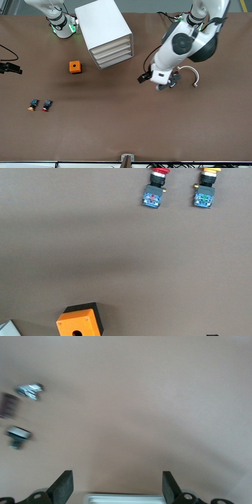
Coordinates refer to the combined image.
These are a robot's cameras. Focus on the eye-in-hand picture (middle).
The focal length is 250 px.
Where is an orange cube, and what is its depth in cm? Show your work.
Position in the image: (78, 327)
Endpoints: (58, 331), (102, 324)
Size in the image = √((102 - 58)² + (331 - 324)²) = 45 px
True size ≈ 9.3 cm
Distance from the camera = focal length × true size / size in the image = 250 × 9.3 / 45 = 51.7 cm
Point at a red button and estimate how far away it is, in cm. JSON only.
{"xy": [155, 185], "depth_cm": 47.4}
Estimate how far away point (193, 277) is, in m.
0.541
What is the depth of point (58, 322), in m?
0.513
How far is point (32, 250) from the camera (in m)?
0.538
